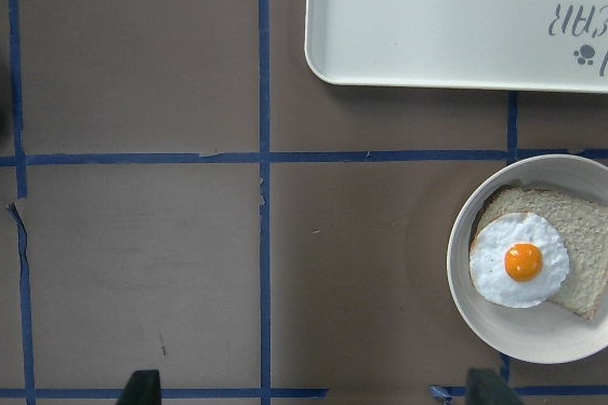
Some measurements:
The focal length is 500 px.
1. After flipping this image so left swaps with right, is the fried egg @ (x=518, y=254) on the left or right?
left
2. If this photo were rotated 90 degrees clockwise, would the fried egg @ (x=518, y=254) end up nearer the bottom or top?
bottom
